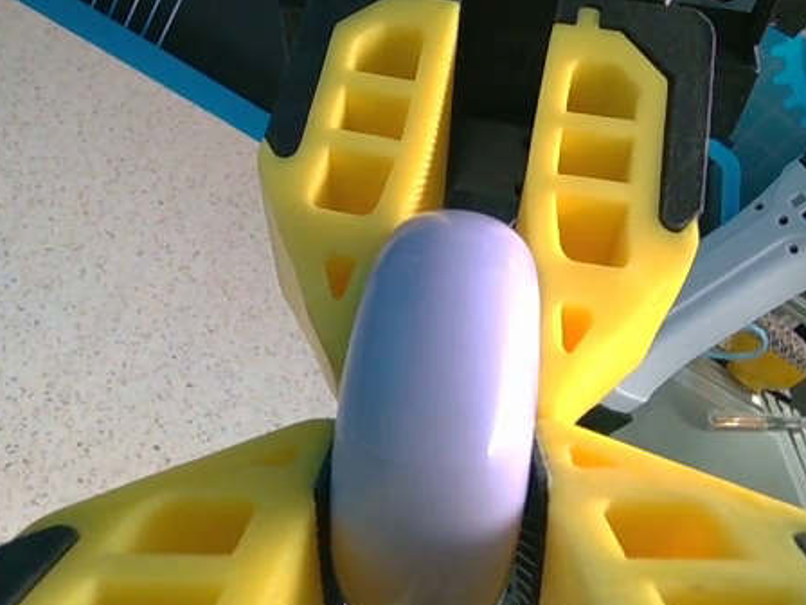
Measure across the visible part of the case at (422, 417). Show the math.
Real span ≈ 1.9 cm
Opposite edges: (339, 409), (534, 429)
Span in the image = sqrt((534 - 339)^2 + (429 - 409)^2) = 196 px
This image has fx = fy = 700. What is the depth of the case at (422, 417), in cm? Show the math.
Depth = focal length * real span / span in the image = 700 * 1.9 / 196 = 6.8 cm
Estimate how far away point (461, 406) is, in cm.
6.5
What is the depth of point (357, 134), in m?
0.107
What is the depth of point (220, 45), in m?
0.719
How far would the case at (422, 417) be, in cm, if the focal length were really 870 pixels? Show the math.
Depth = focal length * real span / span in the image = 870 * 1.9 / 196 = 8.4 cm
